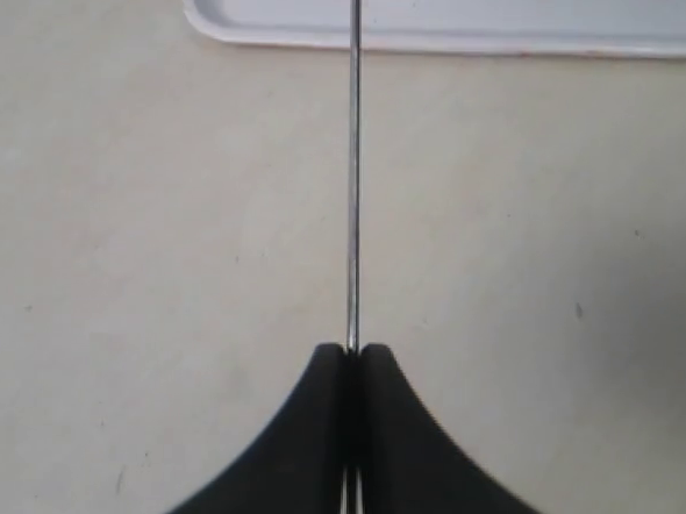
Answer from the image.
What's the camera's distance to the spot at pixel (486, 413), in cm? About 20.5 centimetres
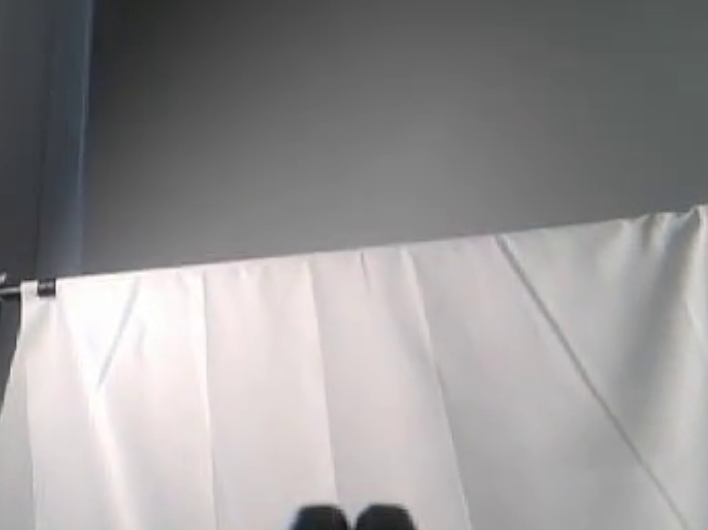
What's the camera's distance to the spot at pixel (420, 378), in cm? About 99.3 centimetres
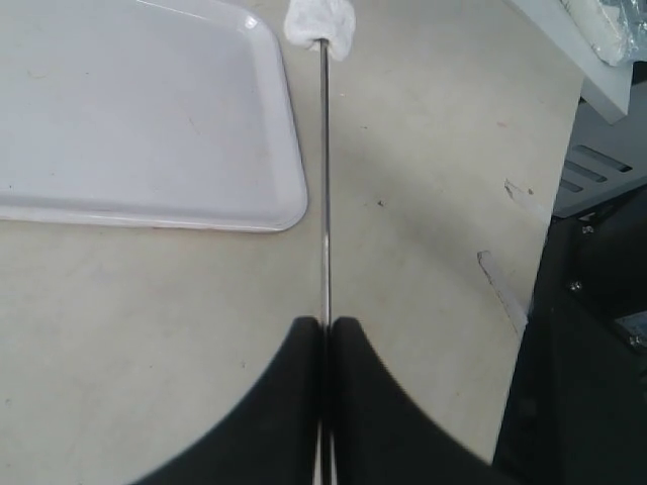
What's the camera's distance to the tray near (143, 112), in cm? About 30.7 centimetres
